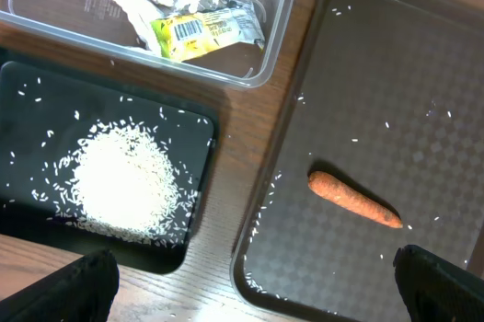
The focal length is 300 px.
**Say whether the arm needs to shift left or right to align with the black tray located at (420, 74).
a. left
b. right**
b.

**Say whether the arm needs to shift left or right to align with the carrot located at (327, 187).
a. left
b. right**
b.

**What is the projected distance from the fingertips to the black tray located at (420, 74) along the approach direction?
a. 22.2 inches
b. 11.5 inches**
b.

**How far forward must the end effector still travel before its fingertips come level with the carrot?
a. 4.1 inches
b. 8.4 inches**
b.

